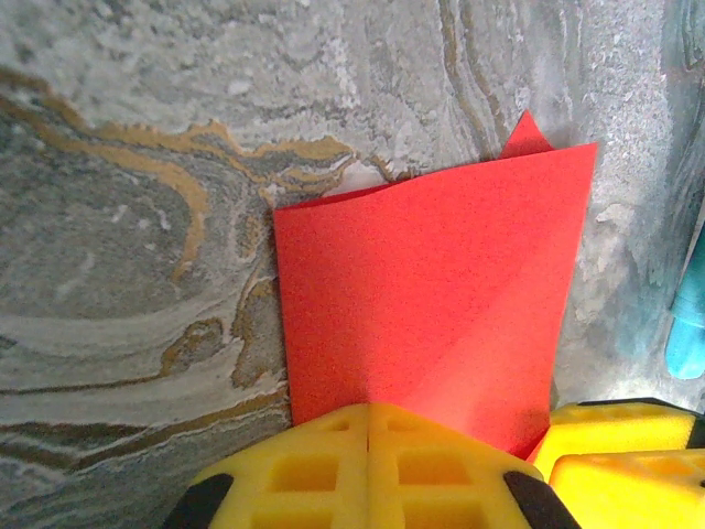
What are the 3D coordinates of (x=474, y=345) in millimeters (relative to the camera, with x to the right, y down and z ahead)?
(30, 21, 112)

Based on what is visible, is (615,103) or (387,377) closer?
(387,377)

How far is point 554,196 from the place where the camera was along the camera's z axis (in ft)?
0.39

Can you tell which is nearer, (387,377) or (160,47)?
(160,47)

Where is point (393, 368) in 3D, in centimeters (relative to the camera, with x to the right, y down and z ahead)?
(0.8, 2.2, 9.2)

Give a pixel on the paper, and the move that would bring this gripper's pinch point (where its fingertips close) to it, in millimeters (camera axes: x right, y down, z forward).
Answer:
(430, 298), offset (14, -28, 1)

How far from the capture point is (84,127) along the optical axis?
47mm

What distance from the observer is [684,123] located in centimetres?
18.1

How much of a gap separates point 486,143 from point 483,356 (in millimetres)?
56

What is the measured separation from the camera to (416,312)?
93 mm

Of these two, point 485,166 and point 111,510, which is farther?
point 485,166

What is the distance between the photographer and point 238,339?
0.222 ft

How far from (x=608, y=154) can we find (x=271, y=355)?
128mm

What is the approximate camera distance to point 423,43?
0.07 metres

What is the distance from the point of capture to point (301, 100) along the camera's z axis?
0.06m

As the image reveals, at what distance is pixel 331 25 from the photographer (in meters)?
0.06

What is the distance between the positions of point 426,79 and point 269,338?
0.05 metres

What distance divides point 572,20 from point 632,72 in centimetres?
4.6
